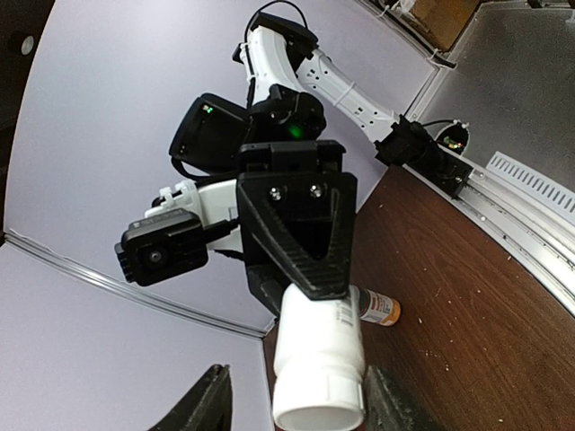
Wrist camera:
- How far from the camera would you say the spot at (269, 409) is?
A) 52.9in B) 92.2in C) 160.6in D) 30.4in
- D
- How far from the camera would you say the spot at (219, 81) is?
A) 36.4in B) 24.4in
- B
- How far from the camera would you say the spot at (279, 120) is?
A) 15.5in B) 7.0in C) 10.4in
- C
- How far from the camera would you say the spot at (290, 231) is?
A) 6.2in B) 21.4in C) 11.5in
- A
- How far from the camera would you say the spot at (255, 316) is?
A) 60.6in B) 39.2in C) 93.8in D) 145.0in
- B
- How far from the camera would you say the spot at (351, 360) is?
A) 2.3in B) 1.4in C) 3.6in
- C
